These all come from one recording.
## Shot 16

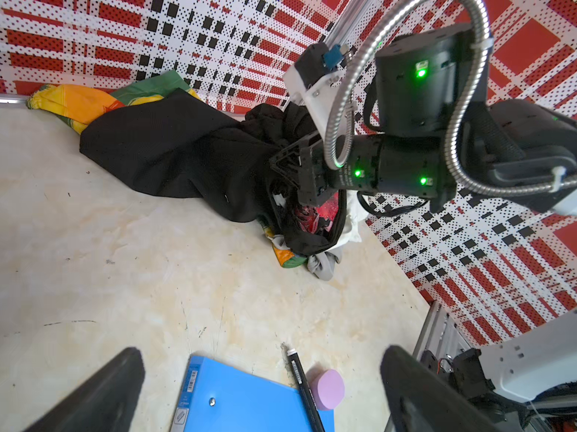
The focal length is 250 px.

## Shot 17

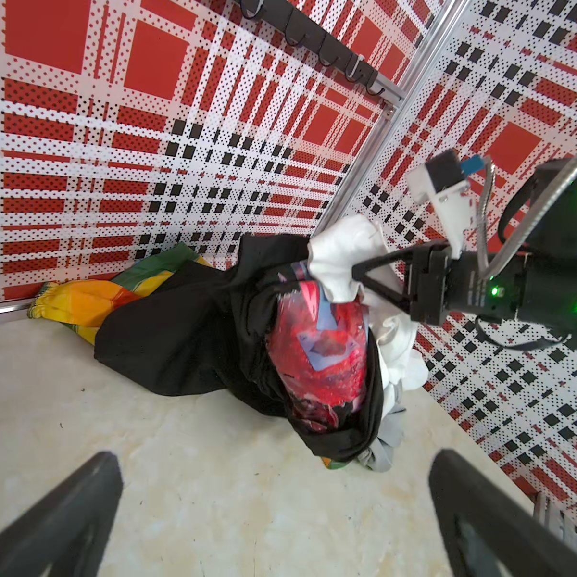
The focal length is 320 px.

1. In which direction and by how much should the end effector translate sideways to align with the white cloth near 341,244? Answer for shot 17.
82 mm to the right
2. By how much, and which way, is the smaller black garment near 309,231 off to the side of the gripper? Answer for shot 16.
87 mm to the right
